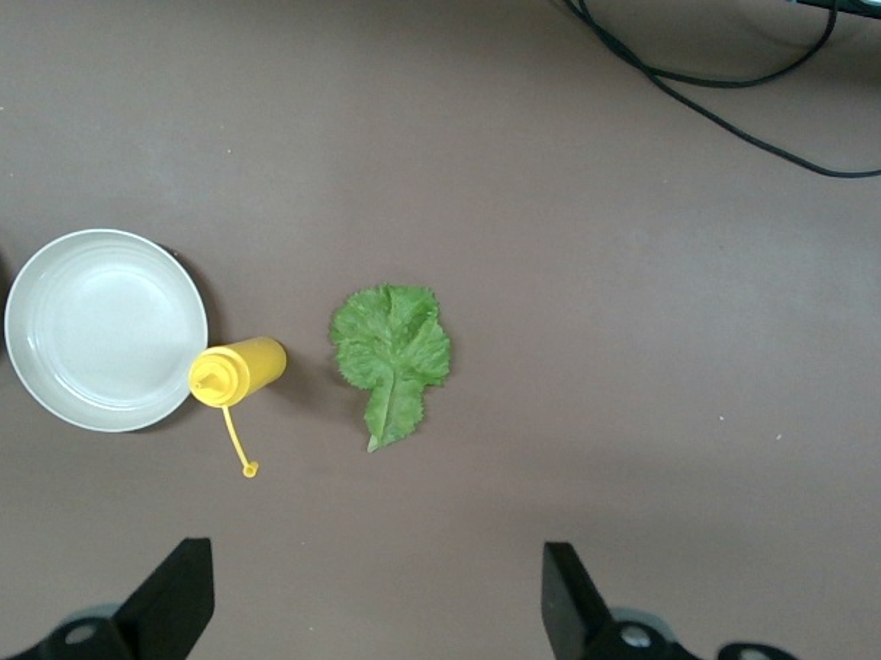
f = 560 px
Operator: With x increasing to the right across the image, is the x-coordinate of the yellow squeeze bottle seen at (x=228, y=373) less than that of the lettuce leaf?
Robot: yes
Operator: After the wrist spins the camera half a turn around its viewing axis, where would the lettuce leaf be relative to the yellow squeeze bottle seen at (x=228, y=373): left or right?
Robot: left
